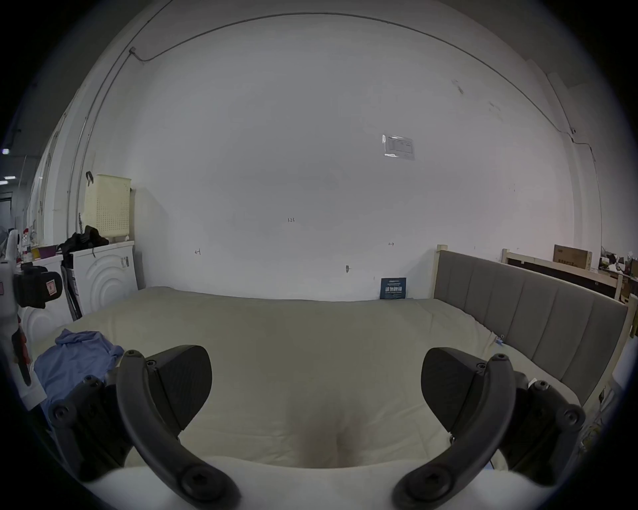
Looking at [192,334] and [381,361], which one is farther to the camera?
[192,334]

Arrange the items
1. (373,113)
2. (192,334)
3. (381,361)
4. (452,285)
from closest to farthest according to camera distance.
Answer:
(381,361)
(192,334)
(452,285)
(373,113)

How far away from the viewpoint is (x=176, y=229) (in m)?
1.09

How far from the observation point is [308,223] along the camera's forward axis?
1105 millimetres

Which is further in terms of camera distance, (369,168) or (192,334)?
(369,168)

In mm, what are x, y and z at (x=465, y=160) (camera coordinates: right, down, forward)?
(1127, -730, 1049)

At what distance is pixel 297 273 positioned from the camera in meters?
1.15

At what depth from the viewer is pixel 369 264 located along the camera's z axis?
114.9 centimetres

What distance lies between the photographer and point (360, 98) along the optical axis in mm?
979

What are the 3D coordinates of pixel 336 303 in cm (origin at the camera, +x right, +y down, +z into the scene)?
(9.8, 27.8, 106.9)

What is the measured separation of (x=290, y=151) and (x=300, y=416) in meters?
1.24

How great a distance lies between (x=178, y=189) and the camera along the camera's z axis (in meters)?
1.04

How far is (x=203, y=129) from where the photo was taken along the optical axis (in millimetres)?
979

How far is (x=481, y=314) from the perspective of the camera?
61.8cm

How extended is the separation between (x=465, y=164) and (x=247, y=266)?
1755mm

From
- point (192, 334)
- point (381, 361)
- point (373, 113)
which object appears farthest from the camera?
point (373, 113)

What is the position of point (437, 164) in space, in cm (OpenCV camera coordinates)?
(82.9, -63.5, 105.9)

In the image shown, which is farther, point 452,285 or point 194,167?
point 194,167

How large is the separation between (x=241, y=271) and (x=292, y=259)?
33.9 cm

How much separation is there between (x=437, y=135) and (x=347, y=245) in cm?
107.6

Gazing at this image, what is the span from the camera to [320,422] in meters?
0.32

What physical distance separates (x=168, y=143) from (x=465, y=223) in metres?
2.34

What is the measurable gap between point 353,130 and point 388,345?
3.921ft
